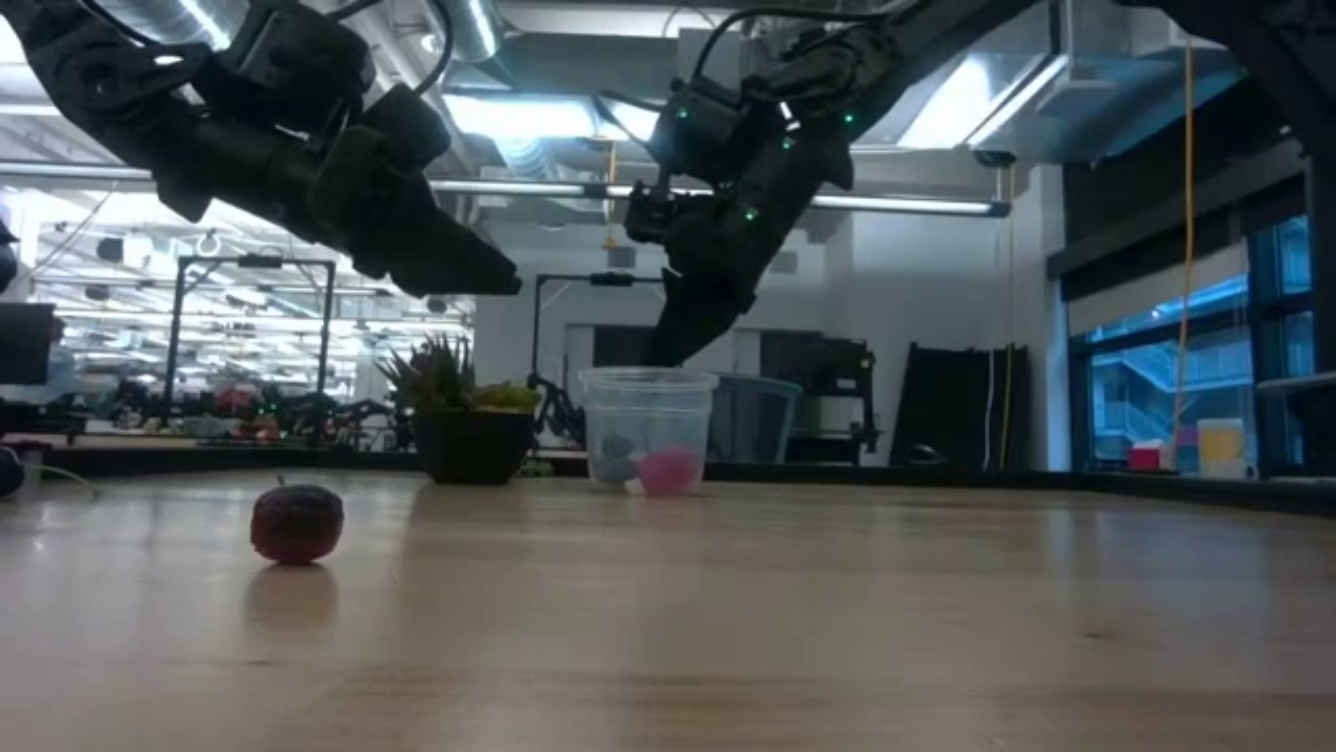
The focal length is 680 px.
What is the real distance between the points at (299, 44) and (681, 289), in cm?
28.3
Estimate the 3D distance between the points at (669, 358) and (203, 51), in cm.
33.7
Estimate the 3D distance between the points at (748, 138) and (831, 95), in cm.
7.0
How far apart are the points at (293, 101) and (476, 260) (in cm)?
15.2
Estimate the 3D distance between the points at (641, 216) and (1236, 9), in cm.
39.4
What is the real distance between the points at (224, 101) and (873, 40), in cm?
42.7
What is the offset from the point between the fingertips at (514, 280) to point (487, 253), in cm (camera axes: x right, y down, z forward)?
-1.1, -1.3, -2.7
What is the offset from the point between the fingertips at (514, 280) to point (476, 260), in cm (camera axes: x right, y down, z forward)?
-1.6, -0.9, -2.9
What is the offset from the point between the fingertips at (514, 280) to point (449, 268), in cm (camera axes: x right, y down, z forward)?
-3.1, -0.3, -3.5
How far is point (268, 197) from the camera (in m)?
0.410
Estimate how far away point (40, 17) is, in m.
0.393
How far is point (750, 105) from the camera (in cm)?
50.6
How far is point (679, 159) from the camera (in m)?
0.535
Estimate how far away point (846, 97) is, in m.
0.477
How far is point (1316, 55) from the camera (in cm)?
40.0
